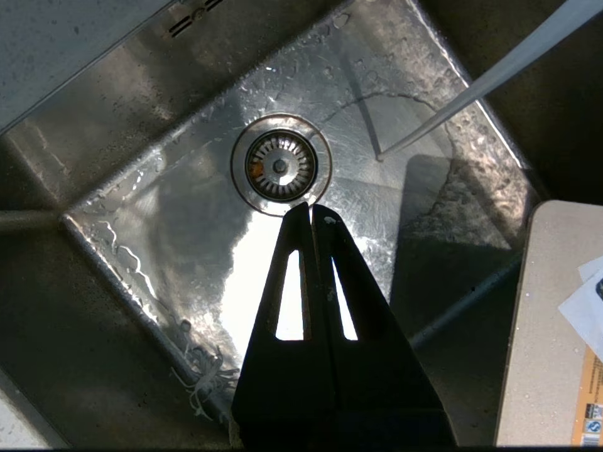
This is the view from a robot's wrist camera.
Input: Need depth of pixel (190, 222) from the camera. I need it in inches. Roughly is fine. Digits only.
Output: 18
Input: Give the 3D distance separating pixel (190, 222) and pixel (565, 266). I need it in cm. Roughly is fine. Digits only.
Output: 35
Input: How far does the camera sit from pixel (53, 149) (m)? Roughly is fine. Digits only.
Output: 0.29
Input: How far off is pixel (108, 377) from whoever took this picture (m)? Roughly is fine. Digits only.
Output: 0.35
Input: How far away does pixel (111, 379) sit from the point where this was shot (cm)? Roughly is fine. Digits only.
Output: 35
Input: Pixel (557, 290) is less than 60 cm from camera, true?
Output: yes
